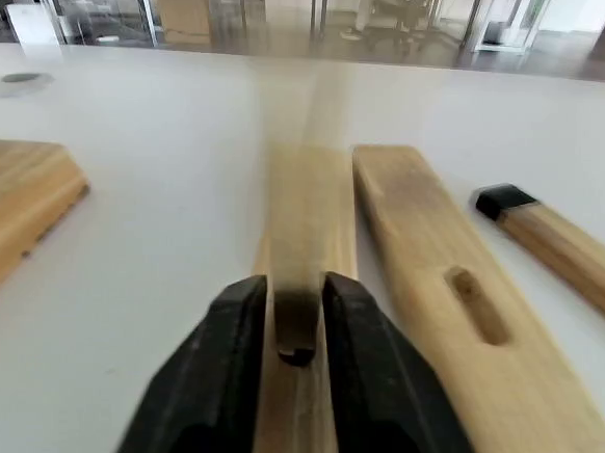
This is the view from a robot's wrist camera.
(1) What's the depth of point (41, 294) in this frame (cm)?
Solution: 14.2cm.
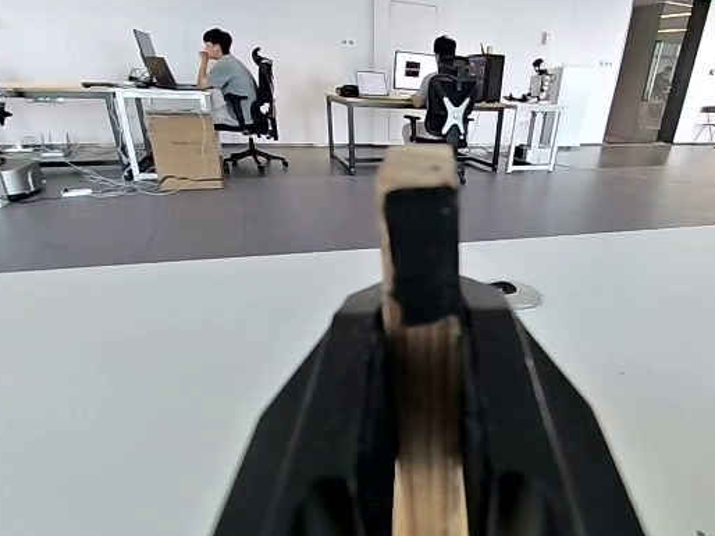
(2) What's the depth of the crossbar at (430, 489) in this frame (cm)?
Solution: 8.1cm.
